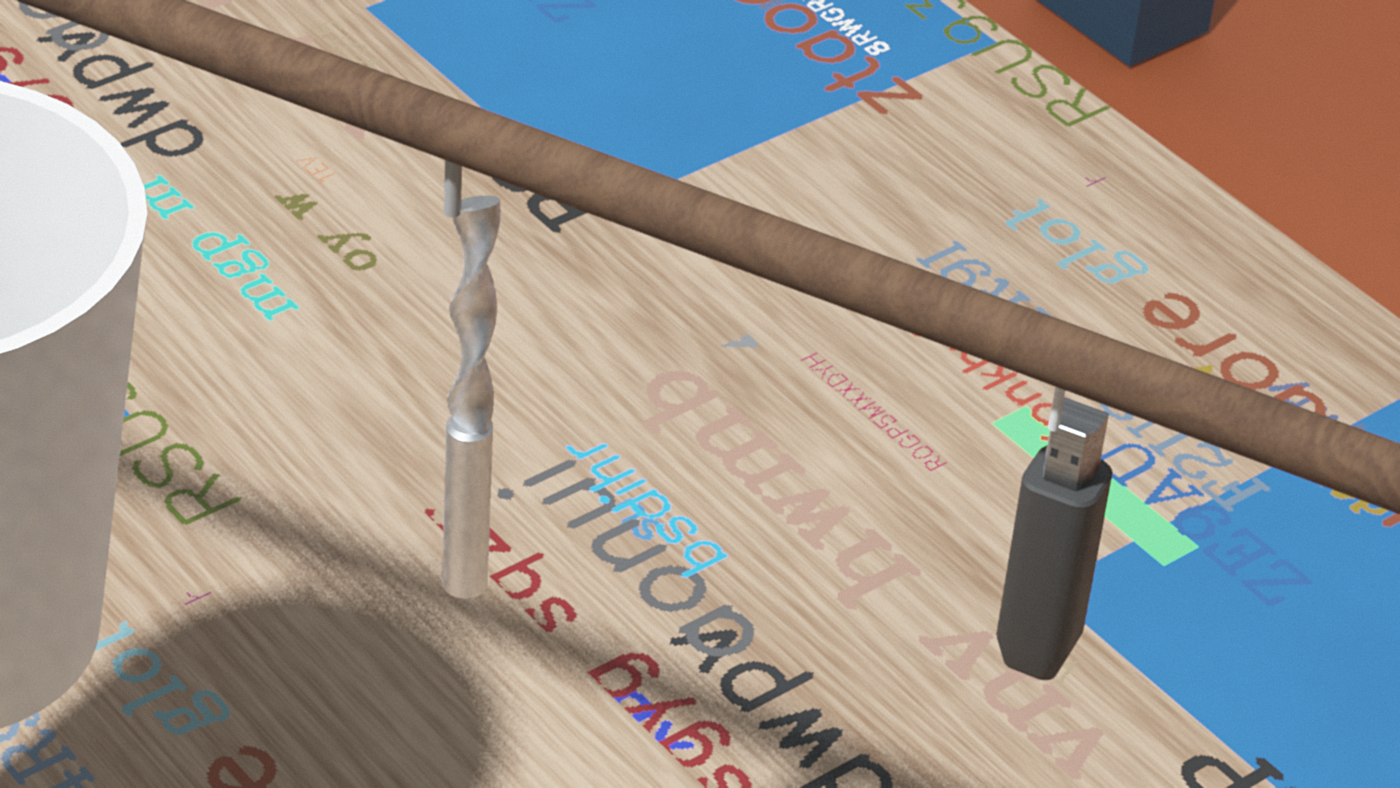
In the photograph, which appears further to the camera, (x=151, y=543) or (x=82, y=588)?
(x=151, y=543)

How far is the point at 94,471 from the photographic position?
2.116 feet

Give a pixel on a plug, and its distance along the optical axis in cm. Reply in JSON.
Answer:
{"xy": [1055, 545], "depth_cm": 58.9}

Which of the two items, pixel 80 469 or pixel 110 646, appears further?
pixel 110 646

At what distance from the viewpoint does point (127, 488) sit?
0.837 m

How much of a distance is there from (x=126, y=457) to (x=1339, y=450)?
0.374 metres

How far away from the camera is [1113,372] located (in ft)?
1.841

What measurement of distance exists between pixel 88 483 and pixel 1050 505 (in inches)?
6.90

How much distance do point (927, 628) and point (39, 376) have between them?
0.883ft

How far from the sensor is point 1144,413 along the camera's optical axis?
561 millimetres

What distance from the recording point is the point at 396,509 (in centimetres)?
83.7

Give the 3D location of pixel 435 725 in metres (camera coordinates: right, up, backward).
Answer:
(-0.057, -0.072, -0.786)

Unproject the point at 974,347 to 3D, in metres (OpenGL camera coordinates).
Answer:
(0.043, 0.007, -0.570)

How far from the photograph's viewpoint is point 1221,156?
7.160 ft

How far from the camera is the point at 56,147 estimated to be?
654 mm

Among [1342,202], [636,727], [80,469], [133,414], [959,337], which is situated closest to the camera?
[959,337]

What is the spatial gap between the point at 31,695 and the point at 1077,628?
0.198 metres

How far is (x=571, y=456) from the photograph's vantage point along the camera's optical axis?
85.5cm
